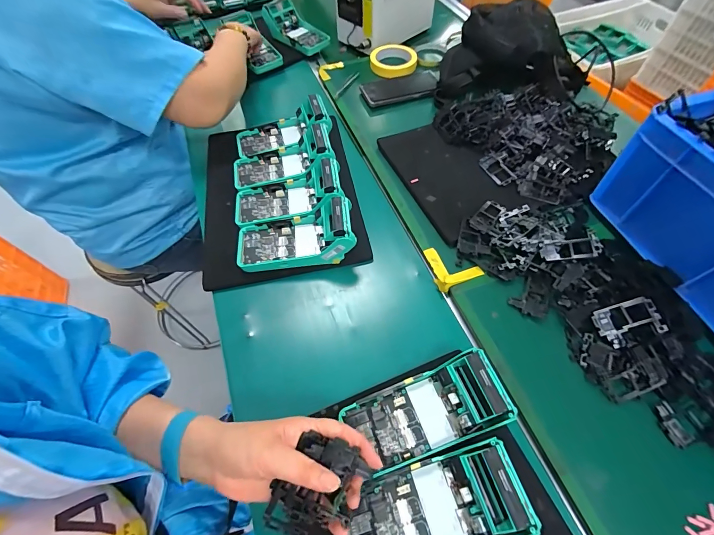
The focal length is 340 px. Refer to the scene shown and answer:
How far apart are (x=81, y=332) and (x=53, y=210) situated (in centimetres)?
43.4

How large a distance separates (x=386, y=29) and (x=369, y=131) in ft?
1.07

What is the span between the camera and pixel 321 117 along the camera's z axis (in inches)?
22.89

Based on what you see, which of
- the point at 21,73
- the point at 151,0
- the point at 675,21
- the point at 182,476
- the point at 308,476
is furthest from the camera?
the point at 675,21

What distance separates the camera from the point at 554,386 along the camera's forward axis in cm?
39.0

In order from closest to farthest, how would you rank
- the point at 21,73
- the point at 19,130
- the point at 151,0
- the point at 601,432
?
the point at 601,432 → the point at 21,73 → the point at 19,130 → the point at 151,0

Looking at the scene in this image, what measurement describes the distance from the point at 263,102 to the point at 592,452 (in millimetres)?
810

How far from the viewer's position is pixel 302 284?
1.641 feet

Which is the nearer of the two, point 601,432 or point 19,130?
point 601,432

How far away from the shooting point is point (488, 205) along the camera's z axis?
1.682 ft

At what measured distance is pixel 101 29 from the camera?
0.46 m

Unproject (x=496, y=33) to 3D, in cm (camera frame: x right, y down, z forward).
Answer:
(25.8, -43.4, 62.4)

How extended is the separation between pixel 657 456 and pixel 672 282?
21.6cm

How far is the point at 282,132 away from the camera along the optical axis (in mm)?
659

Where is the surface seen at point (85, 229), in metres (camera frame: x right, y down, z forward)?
(-0.528, -0.074, 0.654)

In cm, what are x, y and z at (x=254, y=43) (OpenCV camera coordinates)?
(-21.8, -47.6, 71.5)

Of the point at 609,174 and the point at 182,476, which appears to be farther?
the point at 609,174

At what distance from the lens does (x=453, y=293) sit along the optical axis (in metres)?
0.46

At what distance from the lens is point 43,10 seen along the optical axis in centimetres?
44.0

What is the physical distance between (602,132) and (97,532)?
78.9 cm

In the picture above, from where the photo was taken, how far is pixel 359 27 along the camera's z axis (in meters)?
0.79

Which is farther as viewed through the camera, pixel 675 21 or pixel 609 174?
pixel 675 21

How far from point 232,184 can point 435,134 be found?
0.37 metres
